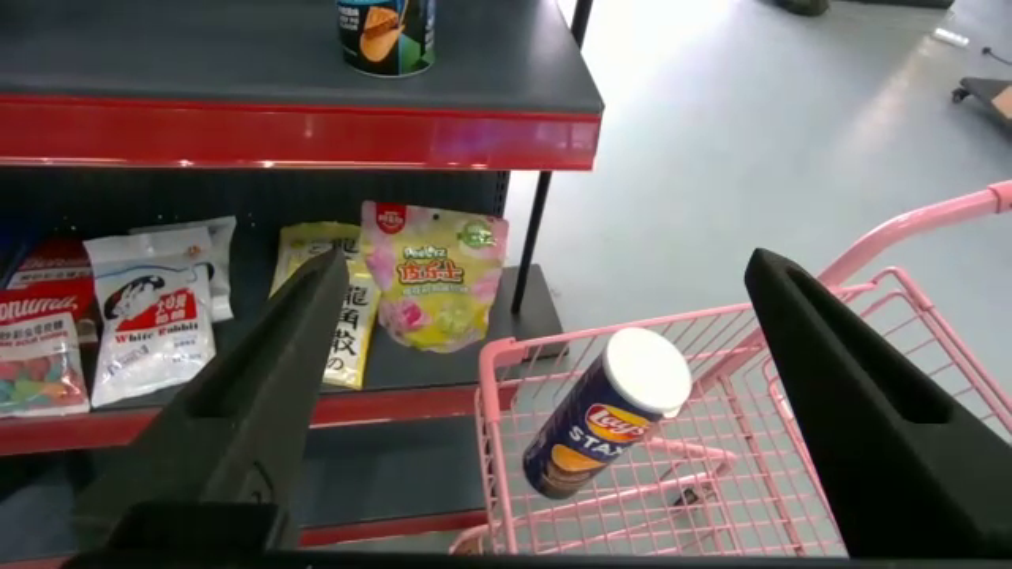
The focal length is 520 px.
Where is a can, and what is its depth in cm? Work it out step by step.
Location: (634, 386)
Opposite edges: (571, 391), (635, 441)
Span in the image = √((635 − 571)² + (441 − 391)²) = 81 px
Real span ≈ 6.1 cm
Depth = focal length × real span ÷ span in the image = 520 × 6.1 ÷ 81 = 39.2 cm
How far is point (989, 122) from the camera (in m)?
2.425
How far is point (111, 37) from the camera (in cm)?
35.1
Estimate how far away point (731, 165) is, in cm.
203.0
